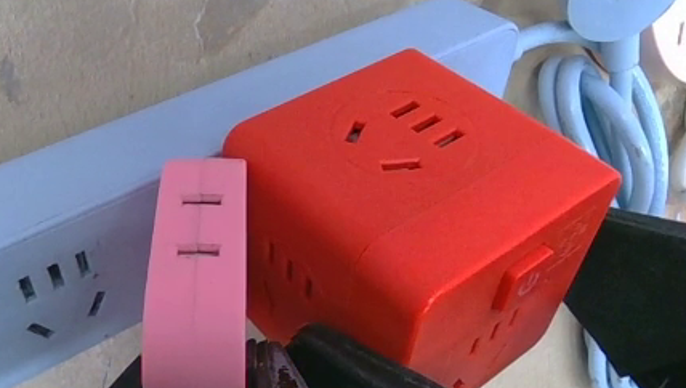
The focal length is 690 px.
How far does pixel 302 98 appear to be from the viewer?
154 mm

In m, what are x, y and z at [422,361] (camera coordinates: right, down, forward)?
(0.014, 0.032, 0.131)

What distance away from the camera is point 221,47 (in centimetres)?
19.2

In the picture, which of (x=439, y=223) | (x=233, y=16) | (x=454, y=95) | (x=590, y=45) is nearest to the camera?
(x=439, y=223)

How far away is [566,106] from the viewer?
25.8 cm

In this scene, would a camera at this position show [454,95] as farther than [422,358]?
Yes

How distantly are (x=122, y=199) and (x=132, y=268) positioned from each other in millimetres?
18

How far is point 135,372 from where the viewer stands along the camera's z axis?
0.114 m

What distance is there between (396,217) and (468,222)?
1.3 centimetres

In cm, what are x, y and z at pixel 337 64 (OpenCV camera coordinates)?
(-0.2, -3.3, 18.0)

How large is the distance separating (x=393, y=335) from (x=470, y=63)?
3.96 inches

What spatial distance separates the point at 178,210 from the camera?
0.392ft

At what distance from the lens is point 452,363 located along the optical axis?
5.63 inches

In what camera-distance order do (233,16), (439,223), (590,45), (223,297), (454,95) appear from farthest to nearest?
(590,45) > (233,16) > (454,95) > (439,223) > (223,297)

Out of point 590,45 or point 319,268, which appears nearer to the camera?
point 319,268

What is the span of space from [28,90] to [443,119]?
3.88 inches

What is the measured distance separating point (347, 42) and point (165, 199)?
0.276 feet

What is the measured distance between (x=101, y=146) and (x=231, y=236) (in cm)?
4.8

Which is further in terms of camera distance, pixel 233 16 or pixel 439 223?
pixel 233 16

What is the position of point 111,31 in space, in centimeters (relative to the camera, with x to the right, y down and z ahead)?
(-5.9, -4.1, 17.2)

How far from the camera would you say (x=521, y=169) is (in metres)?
0.141

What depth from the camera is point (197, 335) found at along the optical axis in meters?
0.103

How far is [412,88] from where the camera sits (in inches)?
6.26
